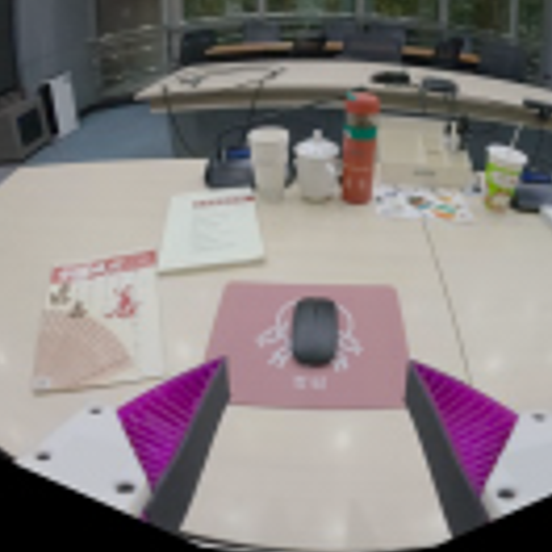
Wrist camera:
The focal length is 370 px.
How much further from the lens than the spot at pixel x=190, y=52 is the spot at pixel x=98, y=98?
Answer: roughly 0.93 m
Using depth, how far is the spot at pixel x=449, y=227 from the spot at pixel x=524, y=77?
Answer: roughly 2.85 m
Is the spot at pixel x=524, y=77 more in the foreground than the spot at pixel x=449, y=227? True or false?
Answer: false
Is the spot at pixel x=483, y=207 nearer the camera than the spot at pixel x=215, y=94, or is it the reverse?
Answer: the spot at pixel x=483, y=207
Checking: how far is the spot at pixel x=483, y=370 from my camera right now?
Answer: roughly 0.41 m
